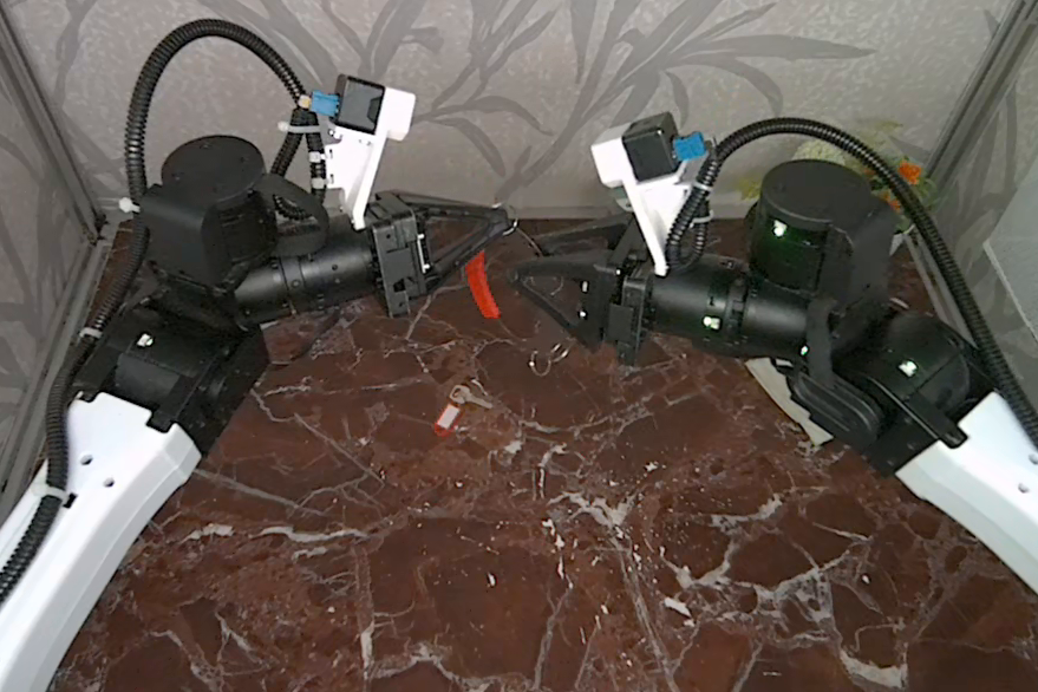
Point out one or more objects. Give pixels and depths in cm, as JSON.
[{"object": "key with red tag", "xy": [459, 397], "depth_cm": 105.0}]
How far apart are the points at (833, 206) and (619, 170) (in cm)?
12.3
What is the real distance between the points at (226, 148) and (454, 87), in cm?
66.1
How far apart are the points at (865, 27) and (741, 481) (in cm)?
57.5
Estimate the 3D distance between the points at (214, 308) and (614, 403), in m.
0.64
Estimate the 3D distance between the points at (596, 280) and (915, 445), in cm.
19.9
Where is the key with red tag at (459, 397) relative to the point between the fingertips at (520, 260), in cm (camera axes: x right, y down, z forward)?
-4.6, 14.9, 44.2
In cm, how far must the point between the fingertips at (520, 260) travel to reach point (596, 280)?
8.0
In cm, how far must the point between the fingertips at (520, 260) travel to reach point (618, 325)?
10.0
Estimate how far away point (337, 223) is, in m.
0.56
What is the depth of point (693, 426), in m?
1.03
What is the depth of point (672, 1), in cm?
104.0
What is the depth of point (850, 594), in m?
0.90
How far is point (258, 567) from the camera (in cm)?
91.5
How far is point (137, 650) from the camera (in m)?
0.86
